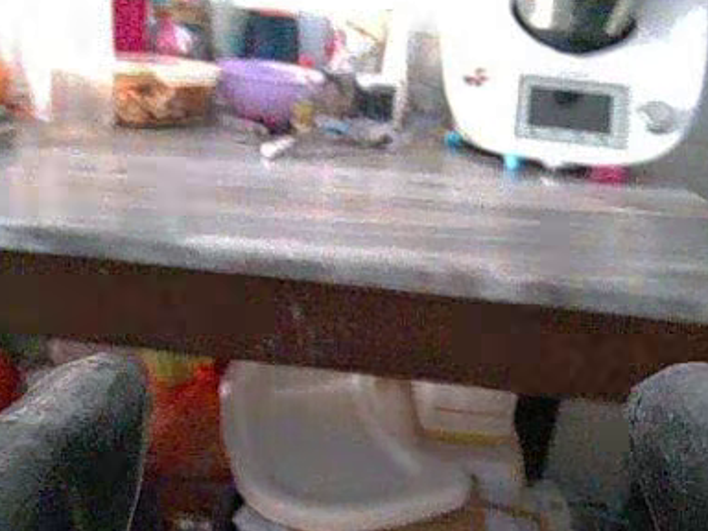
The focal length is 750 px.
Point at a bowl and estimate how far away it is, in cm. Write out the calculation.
Pixel: (262, 87)
Edges: (220, 86), (304, 99)
Span in pixels = √((304 − 220)² + (99 − 86)²) = 85 px
Real span ≈ 10.6 cm
Distance = focal length × real span ÷ span in pixels = 750 × 10.6 ÷ 85 = 93.5 cm
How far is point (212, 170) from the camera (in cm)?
67.8
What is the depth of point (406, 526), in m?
0.936
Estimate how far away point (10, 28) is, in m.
0.839
